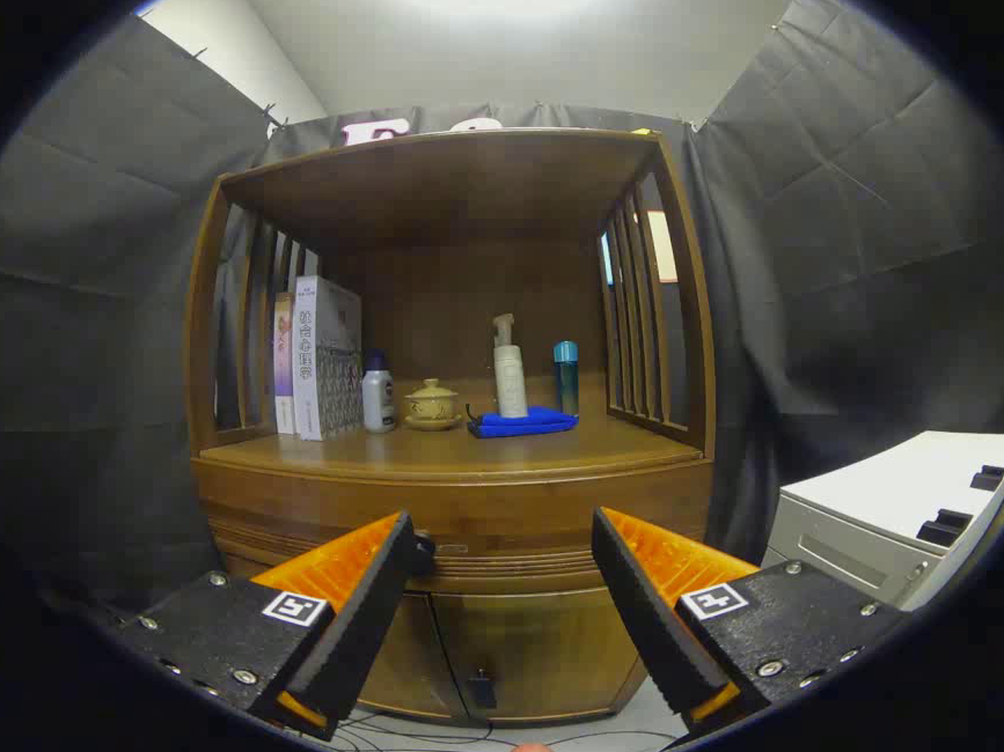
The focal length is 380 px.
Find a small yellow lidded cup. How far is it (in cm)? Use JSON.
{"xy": [432, 403], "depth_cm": 54.1}
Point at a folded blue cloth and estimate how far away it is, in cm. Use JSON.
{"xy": [522, 422], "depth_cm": 49.0}
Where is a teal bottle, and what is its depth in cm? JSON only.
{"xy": [566, 375], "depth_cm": 57.1}
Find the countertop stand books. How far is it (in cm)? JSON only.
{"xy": [320, 359], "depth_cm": 47.1}
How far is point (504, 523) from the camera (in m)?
0.298
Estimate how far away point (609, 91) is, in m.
1.888
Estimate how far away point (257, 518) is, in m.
0.298
